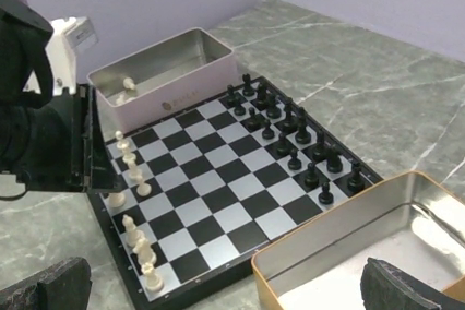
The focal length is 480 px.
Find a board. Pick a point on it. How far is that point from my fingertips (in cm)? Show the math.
Where the fingertips would meet: at (223, 271), depth: about 14.9 cm
Board: at (228, 200), depth: about 50.7 cm
Ahead = object depth - fingertip depth = 50.7 - 14.9 = 35.8 cm
Right of the fingertips: about -0.9 cm
Down from the fingertips: about -3.1 cm
Total distance = sqrt(ahead^2 + right^2 + down^2) = sqrt(35.8^2 + (-0.9)^2 + (-3.1)^2) = 35.9 cm
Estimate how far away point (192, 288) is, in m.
0.437
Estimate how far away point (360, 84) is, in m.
0.644
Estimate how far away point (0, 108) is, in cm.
35.1
